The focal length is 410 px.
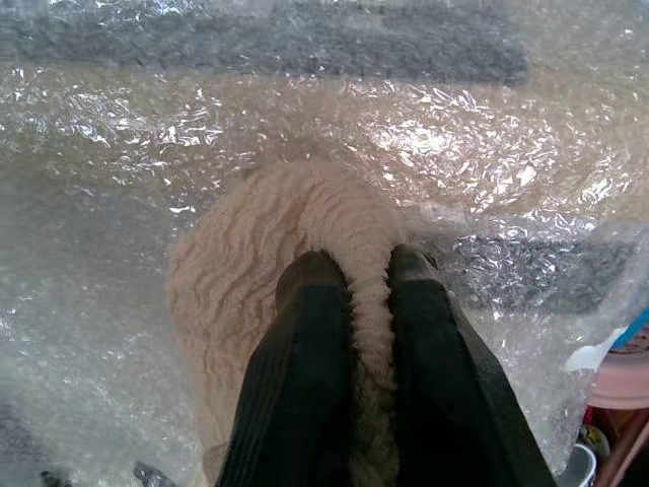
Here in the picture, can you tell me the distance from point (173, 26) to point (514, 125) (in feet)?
0.551

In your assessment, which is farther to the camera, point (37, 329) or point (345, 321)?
point (37, 329)

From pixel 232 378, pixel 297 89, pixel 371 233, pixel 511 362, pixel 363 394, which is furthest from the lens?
pixel 511 362

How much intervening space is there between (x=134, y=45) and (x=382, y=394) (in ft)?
0.665

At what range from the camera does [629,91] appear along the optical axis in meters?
0.193

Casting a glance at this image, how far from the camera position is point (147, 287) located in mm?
231

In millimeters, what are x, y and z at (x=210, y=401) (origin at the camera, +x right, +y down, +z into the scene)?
(-32, 46, 114)

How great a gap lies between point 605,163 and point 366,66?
0.121m

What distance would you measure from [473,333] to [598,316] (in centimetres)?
21.6

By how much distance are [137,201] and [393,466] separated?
0.627 feet

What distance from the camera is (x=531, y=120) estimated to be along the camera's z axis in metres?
0.190

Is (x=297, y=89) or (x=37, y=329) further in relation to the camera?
(x=37, y=329)

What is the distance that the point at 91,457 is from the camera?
0.963 ft

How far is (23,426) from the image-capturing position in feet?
0.969

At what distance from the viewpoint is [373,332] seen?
0.064 m

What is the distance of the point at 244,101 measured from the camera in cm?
19.1

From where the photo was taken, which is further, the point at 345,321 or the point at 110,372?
the point at 110,372

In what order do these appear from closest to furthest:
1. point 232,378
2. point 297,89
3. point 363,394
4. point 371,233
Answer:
point 363,394
point 371,233
point 232,378
point 297,89

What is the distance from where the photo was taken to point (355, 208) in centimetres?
9.0

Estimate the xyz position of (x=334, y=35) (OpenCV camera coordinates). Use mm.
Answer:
(5, -98, 199)

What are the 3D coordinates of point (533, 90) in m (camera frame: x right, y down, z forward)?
(0.098, -0.068, 0.192)

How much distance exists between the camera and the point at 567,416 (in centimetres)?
26.7

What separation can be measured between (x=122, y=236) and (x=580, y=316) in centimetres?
25.6
